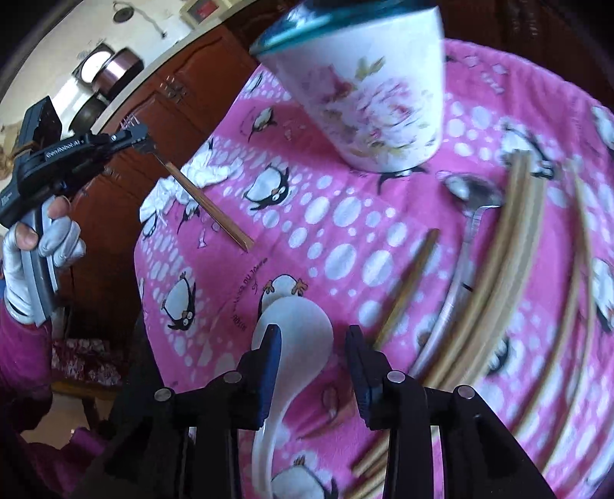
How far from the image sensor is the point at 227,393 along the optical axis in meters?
0.070

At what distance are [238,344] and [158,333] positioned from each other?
0.117m

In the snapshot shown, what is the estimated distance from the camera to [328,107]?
4.31 inches

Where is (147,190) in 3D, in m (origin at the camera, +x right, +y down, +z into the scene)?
(-0.740, -0.376, 0.848)

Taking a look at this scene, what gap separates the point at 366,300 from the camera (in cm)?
13.0

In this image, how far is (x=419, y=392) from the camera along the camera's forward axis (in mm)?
67

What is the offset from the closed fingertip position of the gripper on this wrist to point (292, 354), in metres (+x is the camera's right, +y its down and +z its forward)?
(-0.011, 0.013, 0.007)

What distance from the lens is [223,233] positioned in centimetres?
20.5

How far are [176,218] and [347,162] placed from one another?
218mm

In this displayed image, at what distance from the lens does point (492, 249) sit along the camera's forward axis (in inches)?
4.11

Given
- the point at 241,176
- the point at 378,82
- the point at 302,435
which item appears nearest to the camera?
the point at 378,82

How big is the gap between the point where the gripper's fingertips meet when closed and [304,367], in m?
0.019

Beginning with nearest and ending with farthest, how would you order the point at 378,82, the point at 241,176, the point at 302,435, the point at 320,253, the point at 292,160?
the point at 378,82, the point at 302,435, the point at 320,253, the point at 292,160, the point at 241,176

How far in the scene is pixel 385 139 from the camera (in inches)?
4.88

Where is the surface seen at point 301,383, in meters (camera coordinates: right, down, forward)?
(-0.005, 0.064, 0.127)

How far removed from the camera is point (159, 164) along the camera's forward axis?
83.1 cm

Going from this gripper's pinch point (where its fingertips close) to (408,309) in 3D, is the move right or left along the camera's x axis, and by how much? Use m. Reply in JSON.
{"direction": "right", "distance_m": 0.052}

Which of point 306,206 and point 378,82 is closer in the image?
point 378,82

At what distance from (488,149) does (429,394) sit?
0.567ft

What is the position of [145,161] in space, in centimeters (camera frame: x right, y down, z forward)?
(-71.8, -49.1, 76.9)

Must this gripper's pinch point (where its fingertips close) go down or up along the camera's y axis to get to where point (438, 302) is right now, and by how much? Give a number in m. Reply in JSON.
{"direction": "up", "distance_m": 0.021}

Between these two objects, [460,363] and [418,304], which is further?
[418,304]

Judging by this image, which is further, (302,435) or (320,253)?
(320,253)

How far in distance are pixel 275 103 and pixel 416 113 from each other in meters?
0.225

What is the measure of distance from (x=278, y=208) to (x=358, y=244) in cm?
7.8

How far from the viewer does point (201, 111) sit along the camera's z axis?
830 millimetres

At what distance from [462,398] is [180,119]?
1.206m
